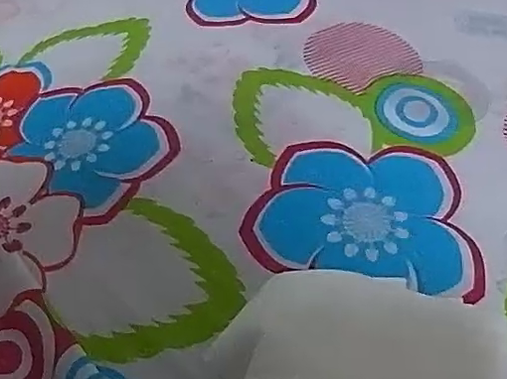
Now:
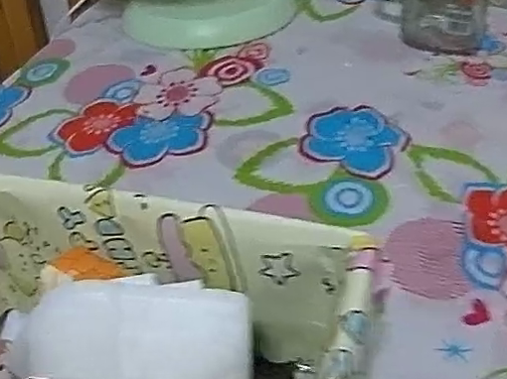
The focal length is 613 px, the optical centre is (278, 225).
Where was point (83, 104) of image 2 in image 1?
out of view
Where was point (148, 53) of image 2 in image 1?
out of view
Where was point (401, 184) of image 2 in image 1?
out of view
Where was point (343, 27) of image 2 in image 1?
out of view
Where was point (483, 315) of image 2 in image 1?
out of view
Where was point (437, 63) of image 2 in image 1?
out of view
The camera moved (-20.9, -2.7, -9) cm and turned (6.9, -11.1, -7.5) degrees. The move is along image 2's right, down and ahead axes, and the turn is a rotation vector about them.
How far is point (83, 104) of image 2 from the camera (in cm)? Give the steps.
In image 1: out of view, so can't triangulate
Depth by eye: about 46.0 cm
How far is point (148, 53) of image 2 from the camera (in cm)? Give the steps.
In image 1: out of view, so can't triangulate
Depth by eye: about 52.1 cm
